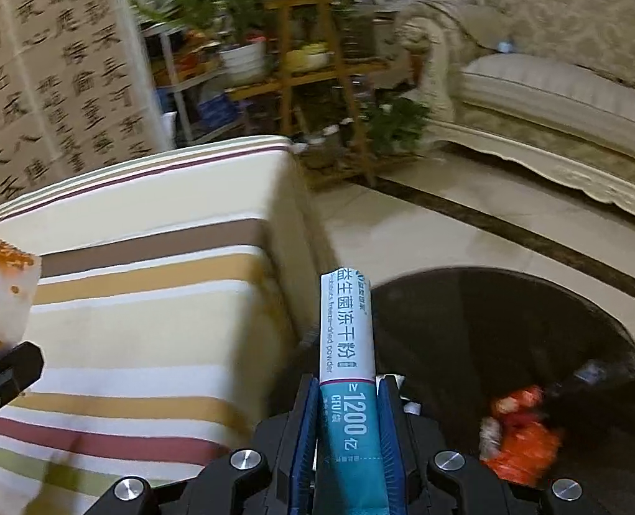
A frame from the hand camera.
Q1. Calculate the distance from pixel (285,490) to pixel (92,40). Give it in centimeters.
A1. 117.5 cm.

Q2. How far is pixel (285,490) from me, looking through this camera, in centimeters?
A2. 7.0 cm.

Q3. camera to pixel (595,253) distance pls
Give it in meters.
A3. 1.036 m.

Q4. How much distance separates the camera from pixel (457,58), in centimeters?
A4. 129.3 cm.

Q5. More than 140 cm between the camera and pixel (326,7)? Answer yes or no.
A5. No.

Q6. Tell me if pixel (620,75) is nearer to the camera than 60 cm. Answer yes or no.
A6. No.

